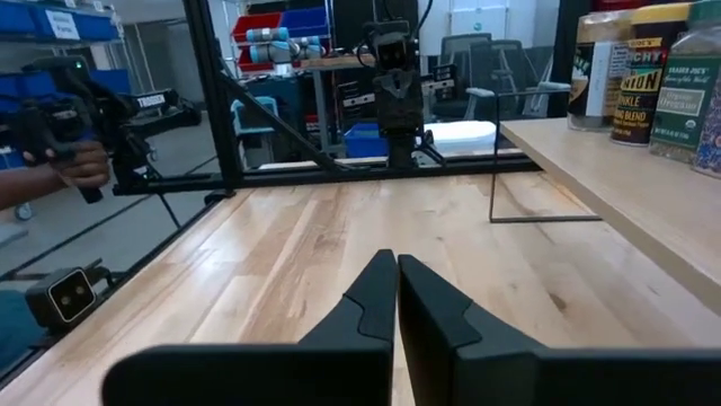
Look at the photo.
The distance from the camera to the point at (208, 311) is 38.9 centimetres.
The distance from the camera to the point at (673, 79) is 26.5 centimetres.
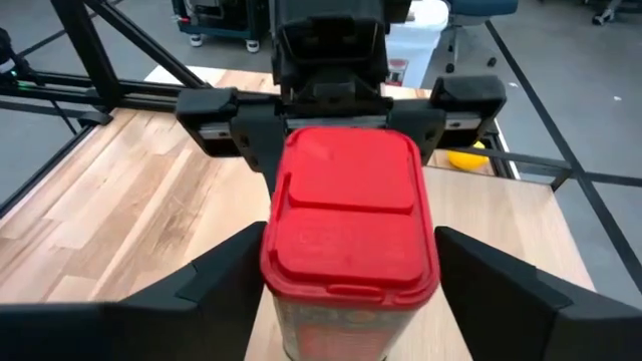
The distance from the camera to the point at (56, 214) is 45.9 centimetres.
The distance from the camera to the point at (100, 294) is 38.2 centimetres.
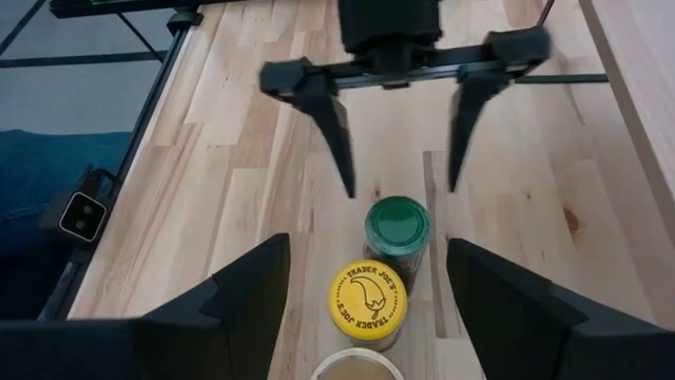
The distance from the camera to the point at (477, 96) is 21.0 centimetres.
The distance from the camera to the point at (469, 226) is 33.7 centimetres.
